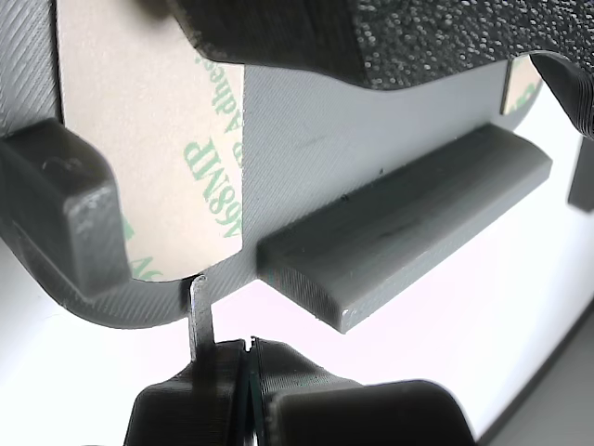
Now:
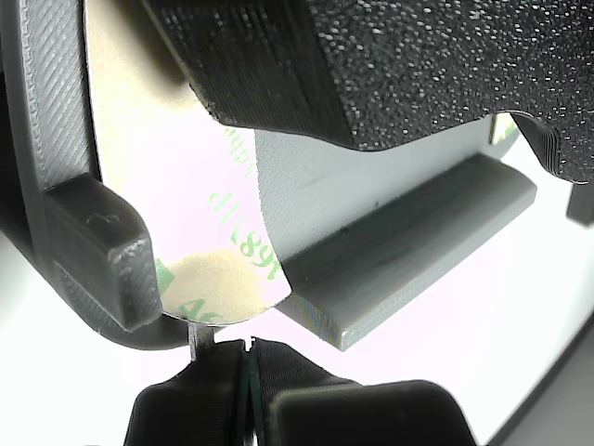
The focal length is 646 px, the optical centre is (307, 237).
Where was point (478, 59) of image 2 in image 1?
out of view
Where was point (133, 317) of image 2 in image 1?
[95, 283]
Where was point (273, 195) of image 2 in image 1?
[267, 154]
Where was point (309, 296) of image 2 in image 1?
[305, 270]
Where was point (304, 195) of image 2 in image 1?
[302, 156]
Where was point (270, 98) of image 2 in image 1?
[267, 21]
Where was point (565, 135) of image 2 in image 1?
out of view
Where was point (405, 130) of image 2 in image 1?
[427, 65]
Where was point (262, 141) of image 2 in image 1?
[255, 92]
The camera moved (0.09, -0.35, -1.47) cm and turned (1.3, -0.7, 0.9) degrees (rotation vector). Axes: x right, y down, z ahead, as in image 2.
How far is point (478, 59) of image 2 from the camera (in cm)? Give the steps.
Match in image 1: out of view, so can't triangulate
Estimated depth ≈ 7.2 cm
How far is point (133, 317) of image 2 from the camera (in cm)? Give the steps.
Match in image 1: (95, 283)
Lens distortion: too large to triangulate
Estimated depth ≈ 7.8 cm
